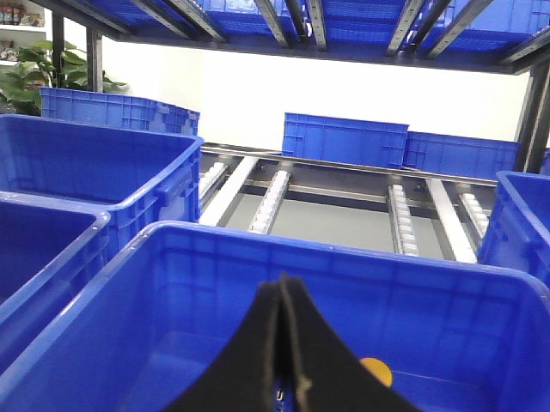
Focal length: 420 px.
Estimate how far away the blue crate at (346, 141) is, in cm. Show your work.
Real size ≈ 42.1 cm
Edges: (284, 134), (404, 146)
Size in the image = √((404 - 284)² + (146 - 134)²) = 121 px
Depth = focal length · real size / size in the image = 420 · 42.1 / 121 = 146.1 cm
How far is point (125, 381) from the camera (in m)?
0.46
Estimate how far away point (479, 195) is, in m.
1.08
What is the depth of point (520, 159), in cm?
177.0
